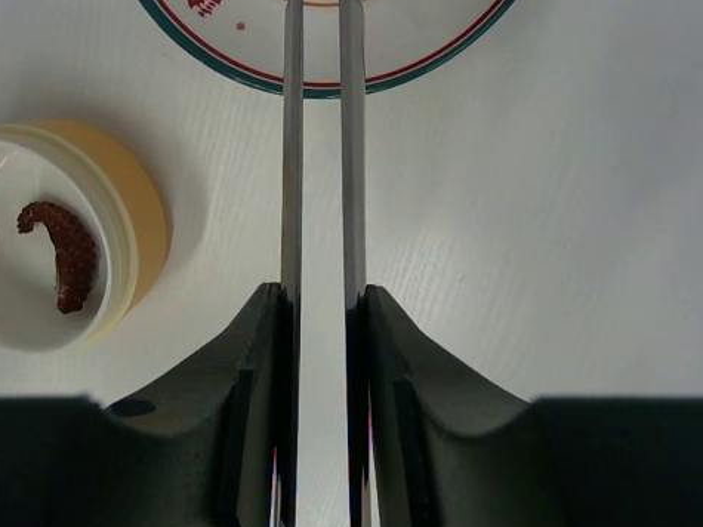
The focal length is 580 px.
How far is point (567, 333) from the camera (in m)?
0.287
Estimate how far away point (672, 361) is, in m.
0.281
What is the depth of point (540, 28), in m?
0.249
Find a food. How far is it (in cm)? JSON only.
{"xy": [76, 250], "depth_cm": 29.6}
